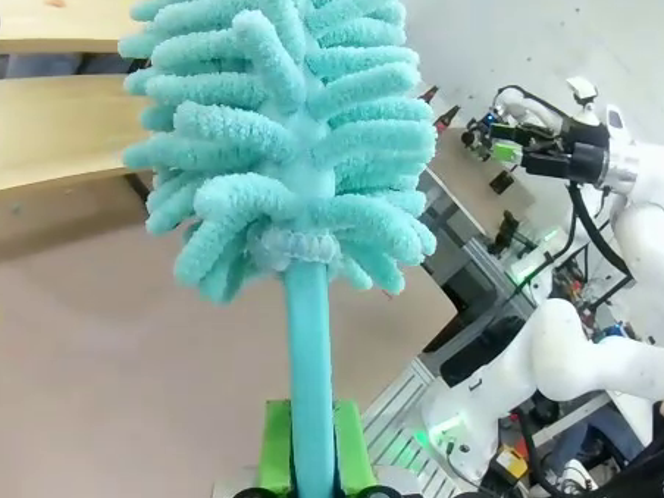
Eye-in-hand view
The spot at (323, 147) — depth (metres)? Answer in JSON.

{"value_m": 0.114}

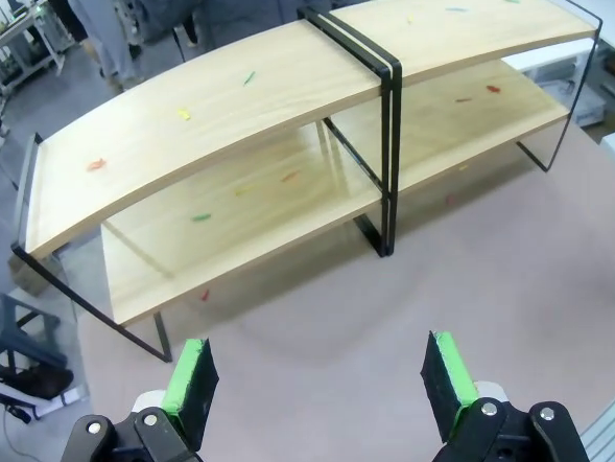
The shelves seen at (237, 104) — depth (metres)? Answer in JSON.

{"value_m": 0.365}

